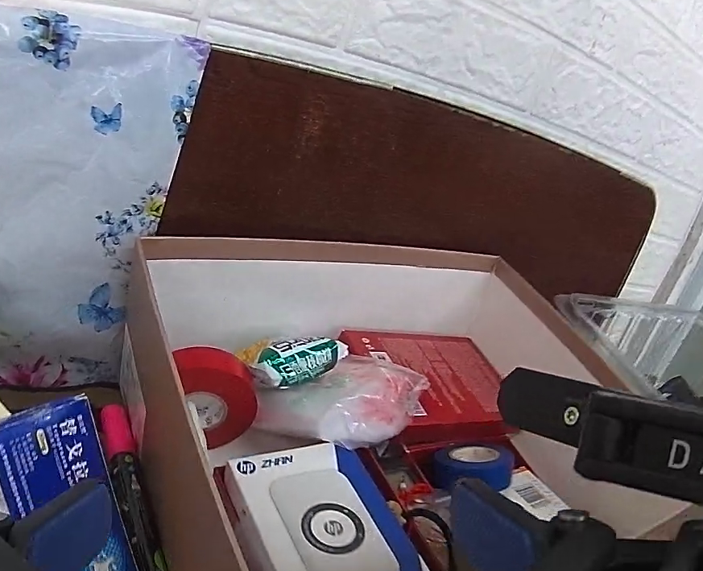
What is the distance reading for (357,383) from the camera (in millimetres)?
374

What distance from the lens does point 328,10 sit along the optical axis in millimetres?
377

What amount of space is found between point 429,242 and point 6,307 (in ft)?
1.025

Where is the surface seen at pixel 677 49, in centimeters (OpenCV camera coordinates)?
(36.3, -26.3, 55.3)

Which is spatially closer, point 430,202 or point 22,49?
point 22,49

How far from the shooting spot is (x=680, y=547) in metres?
0.082

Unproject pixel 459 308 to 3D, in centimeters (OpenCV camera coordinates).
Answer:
(9.2, 1.9, 50.5)

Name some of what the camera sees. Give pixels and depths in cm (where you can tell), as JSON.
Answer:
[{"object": "red tape roll", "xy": [217, 395], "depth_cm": 34.6}, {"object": "red flat box", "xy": [437, 387], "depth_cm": 43.4}, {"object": "pink marker", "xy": [127, 488], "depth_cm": 30.6}, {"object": "blue tape roll", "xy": [473, 465]}, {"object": "blue medicine box", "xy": [55, 464], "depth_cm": 23.3}, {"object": "white HP box", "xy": [328, 532], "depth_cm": 28.0}]

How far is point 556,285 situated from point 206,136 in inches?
14.57

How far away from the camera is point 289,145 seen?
1.234ft

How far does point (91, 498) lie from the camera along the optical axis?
0.118 m

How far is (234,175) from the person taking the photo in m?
0.369

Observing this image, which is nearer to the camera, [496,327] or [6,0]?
[6,0]

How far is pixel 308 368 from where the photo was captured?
0.388m

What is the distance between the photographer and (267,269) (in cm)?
39.9

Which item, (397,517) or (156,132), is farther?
(156,132)

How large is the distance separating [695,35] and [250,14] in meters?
0.511

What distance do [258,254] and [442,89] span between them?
199mm
